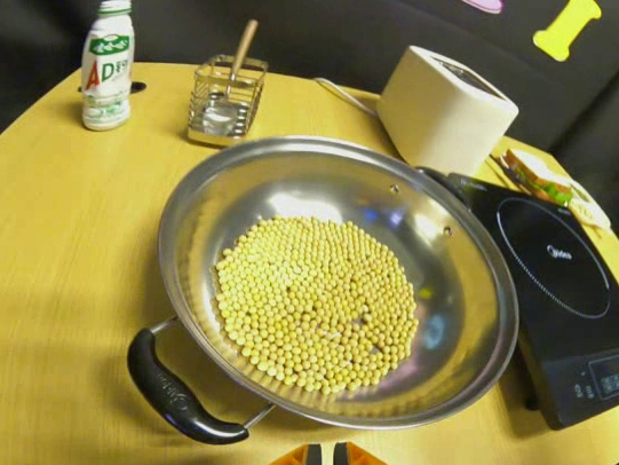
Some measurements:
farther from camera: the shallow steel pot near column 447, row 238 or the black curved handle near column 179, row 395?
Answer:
shallow steel pot
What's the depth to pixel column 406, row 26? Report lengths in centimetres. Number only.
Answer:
68.6
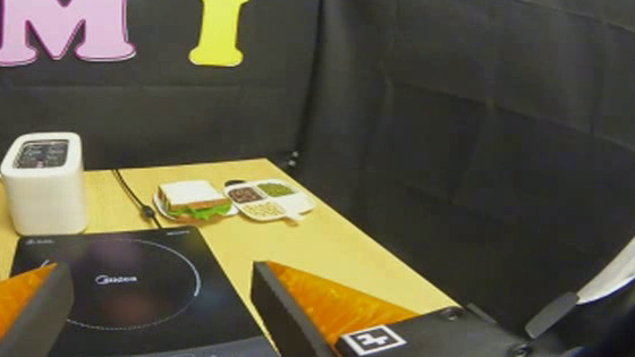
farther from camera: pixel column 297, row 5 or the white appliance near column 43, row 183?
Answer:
pixel column 297, row 5
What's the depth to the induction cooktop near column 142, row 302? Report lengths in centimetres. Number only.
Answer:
33.4
